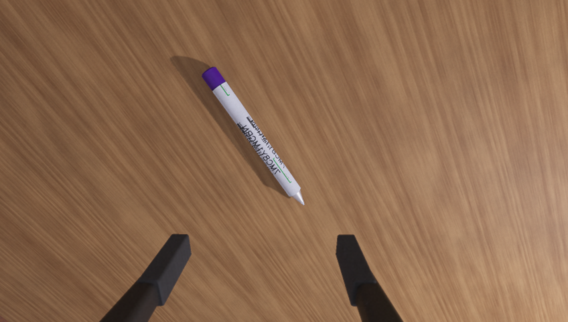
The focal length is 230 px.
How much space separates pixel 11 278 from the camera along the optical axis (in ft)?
0.829

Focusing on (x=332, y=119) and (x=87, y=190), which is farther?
(x=87, y=190)

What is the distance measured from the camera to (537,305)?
0.892ft

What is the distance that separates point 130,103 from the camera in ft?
0.632

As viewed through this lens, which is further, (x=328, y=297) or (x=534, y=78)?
(x=328, y=297)

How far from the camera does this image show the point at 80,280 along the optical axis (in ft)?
0.835

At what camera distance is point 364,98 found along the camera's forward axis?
0.632ft

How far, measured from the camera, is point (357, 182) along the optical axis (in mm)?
218

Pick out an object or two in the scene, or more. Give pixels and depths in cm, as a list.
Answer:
- marker [252,132]: 18.8 cm

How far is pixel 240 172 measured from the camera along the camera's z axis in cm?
21.4

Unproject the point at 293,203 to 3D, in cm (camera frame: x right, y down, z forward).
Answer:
(0.9, 4.1, 22.5)

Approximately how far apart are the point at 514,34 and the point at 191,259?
347 mm

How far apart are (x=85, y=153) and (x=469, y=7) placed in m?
0.333

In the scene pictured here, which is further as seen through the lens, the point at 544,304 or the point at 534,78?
the point at 544,304

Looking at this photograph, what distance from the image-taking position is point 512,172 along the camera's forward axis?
0.708 ft

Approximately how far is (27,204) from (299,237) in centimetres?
26.6

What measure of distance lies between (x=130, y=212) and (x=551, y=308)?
0.483 meters

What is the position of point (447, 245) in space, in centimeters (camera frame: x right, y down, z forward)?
(17.1, 8.9, 24.3)
